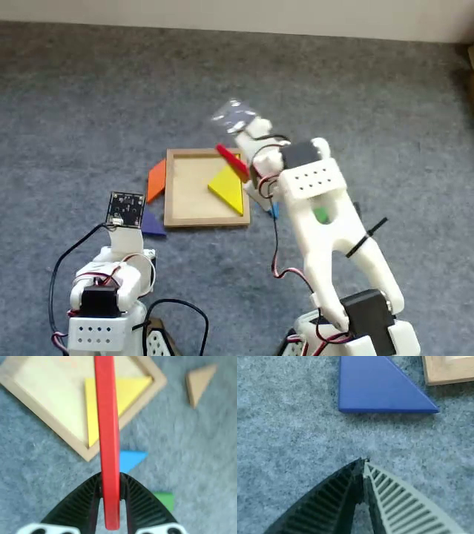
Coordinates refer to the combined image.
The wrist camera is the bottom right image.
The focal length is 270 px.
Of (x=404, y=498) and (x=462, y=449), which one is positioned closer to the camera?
(x=404, y=498)

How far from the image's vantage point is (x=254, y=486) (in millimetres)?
141

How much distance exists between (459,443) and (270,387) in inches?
3.85

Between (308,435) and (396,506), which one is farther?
(308,435)

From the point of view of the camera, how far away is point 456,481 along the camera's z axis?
12.9 centimetres

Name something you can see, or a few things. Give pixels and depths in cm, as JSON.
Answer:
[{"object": "dark blue triangle", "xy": [372, 378], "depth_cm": 12.6}]

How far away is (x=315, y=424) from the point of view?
0.452ft

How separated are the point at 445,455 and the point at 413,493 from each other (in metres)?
0.040

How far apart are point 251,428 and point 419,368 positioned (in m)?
0.089

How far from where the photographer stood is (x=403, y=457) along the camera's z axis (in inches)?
5.19

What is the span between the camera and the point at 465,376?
0.121 meters

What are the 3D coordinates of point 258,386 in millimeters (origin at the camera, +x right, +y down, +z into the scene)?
(-49, -30, 142)

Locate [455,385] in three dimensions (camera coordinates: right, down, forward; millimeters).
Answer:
(49, -29, 130)

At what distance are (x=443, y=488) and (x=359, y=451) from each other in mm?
44

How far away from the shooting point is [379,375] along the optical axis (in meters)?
0.126

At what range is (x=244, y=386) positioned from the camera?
5.61 inches

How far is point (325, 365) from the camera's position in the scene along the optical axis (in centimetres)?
13.8
